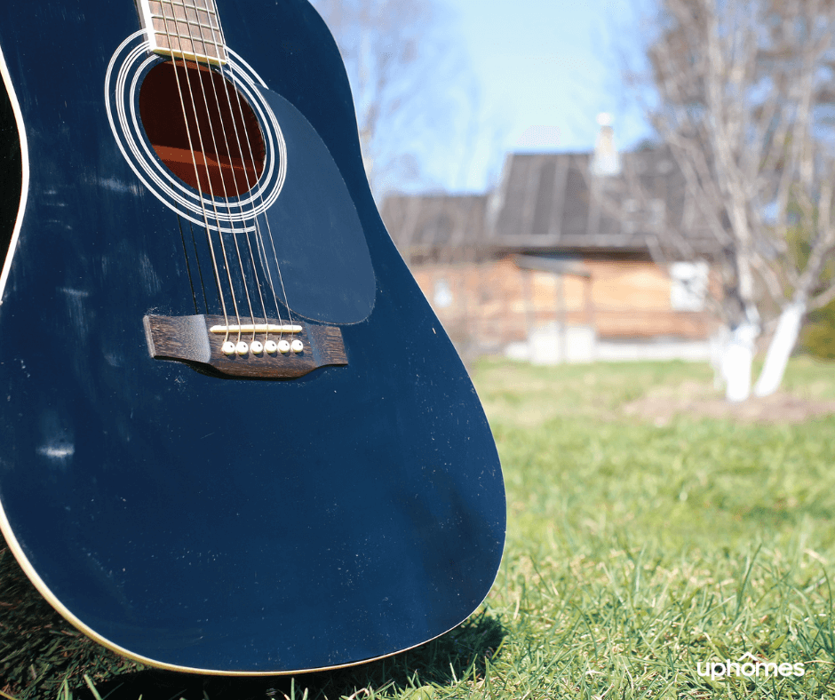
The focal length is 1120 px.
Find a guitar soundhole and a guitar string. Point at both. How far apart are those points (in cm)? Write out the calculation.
Guitar soundhole: at (203, 127), depth ≈ 76.8 cm
Guitar string: at (246, 173), depth ≈ 76.5 cm
Difference across the image ≈ 4.4 cm
Depth difference = 76.8 − 76.5 = 0.3 cm
Total distance = √(difference across the image² + depth difference²) = √(4.4² + 0.3²) = 4.4 cm
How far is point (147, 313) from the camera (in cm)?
73.0
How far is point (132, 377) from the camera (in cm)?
72.2
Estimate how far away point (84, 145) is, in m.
0.735
